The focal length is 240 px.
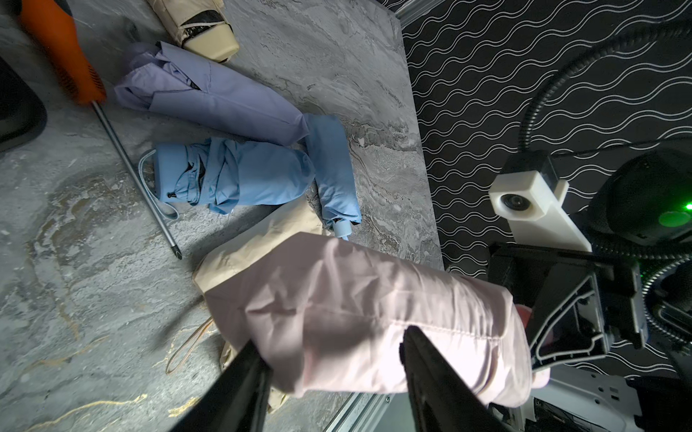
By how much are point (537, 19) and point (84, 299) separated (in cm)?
87.3

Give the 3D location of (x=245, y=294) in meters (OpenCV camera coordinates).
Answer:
(-0.034, 0.030, 0.087)

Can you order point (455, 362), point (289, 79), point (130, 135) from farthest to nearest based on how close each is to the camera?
point (289, 79)
point (130, 135)
point (455, 362)

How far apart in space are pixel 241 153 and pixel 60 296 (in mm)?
180

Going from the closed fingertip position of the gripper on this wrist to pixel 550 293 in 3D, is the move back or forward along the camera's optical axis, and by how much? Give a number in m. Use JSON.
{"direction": "forward", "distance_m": 0.089}

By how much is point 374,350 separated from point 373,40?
636 mm

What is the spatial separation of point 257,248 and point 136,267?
108 mm

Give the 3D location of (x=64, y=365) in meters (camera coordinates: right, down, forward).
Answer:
(-0.216, 0.118, 0.189)

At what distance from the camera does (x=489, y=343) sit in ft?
0.408

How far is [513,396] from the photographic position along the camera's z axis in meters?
0.141

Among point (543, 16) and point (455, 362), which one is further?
point (543, 16)

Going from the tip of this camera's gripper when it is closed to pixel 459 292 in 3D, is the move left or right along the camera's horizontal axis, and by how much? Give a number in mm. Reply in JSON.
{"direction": "right", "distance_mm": 62}

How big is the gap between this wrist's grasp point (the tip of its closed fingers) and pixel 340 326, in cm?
0.8

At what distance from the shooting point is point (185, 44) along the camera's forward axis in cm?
24.6

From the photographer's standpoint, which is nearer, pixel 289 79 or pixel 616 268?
pixel 616 268

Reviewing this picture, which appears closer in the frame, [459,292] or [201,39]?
[459,292]

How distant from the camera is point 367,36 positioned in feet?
1.815

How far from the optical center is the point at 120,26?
232 mm

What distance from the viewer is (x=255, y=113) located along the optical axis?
27.2 cm

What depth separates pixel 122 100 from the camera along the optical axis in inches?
8.25

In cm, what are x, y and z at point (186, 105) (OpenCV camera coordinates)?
(-14.6, -8.8, 22.9)

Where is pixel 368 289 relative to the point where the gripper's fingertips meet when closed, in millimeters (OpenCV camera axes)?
(12, -17, 7)

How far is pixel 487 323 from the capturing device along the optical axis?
127mm

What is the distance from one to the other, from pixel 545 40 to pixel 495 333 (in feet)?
2.273

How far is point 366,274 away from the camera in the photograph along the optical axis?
106mm

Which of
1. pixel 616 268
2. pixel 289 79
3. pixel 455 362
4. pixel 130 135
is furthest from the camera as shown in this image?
pixel 289 79

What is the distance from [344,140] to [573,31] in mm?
559
